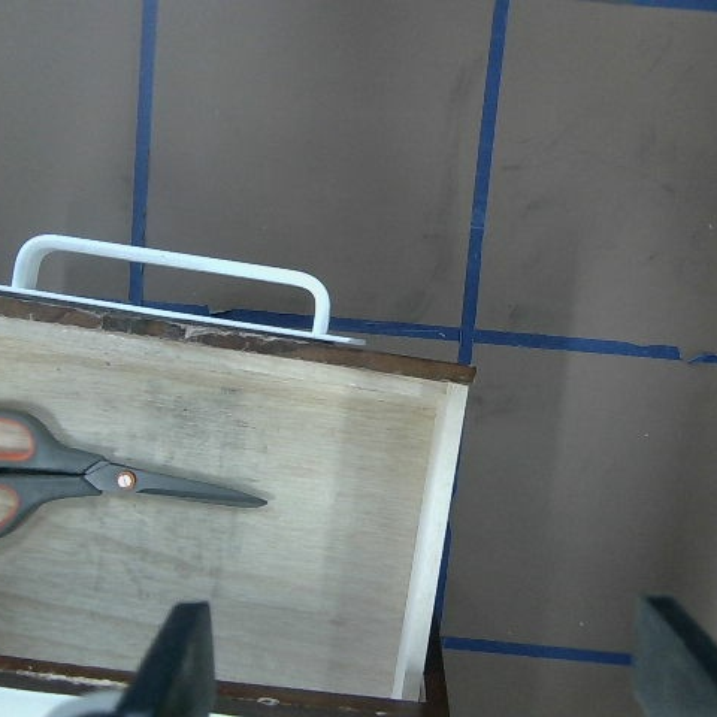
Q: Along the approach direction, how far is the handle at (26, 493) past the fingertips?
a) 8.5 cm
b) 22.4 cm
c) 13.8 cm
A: b
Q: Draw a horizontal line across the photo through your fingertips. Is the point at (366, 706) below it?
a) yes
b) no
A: a
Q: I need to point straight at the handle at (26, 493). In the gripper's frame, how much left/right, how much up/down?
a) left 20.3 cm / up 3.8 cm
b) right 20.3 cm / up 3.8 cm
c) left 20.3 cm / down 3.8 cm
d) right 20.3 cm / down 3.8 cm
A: c
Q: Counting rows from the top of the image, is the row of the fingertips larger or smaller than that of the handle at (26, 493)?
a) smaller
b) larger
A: b
